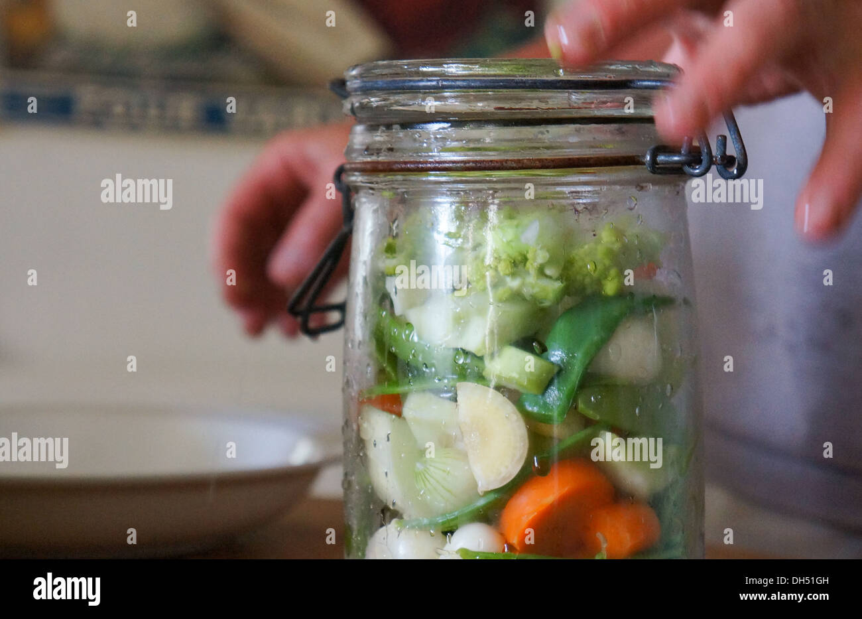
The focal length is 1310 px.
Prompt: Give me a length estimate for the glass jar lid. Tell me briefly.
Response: Measured along its longest side, the glass jar lid is about 4.0 in.

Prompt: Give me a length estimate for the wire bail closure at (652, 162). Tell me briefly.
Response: Measured along its longest side, the wire bail closure at (652, 162) is about 5.8 in.

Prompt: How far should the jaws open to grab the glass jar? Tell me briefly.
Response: Measured across, the glass jar comes to 4.7 in.

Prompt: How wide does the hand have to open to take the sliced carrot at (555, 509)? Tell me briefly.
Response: A gripper closing on the sliced carrot at (555, 509) needs an opening of about 1.0 in.

